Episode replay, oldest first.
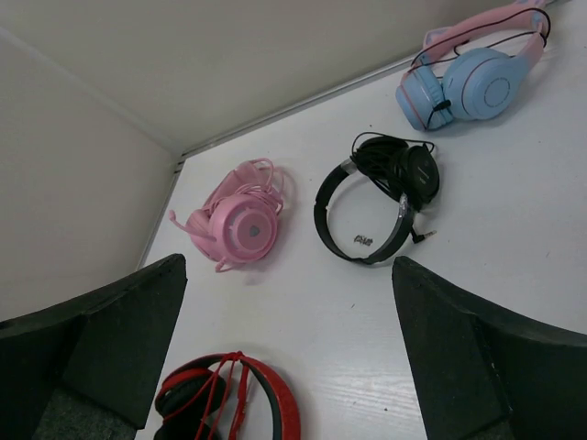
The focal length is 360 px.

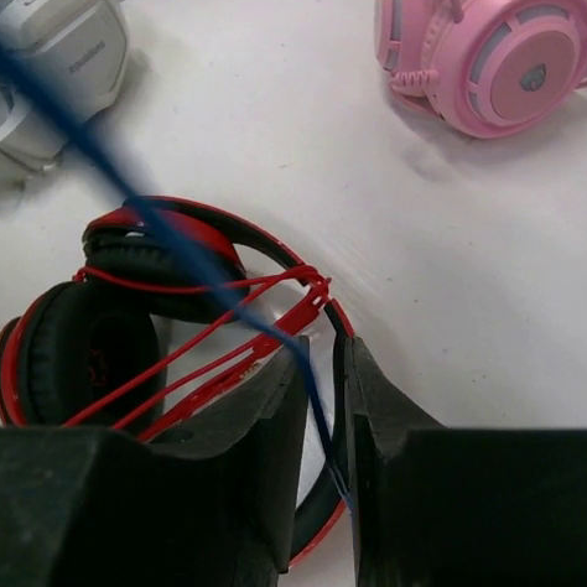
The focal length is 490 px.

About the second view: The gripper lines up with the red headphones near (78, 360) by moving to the left.
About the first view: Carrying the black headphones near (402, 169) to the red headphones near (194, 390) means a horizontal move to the left in the frame.
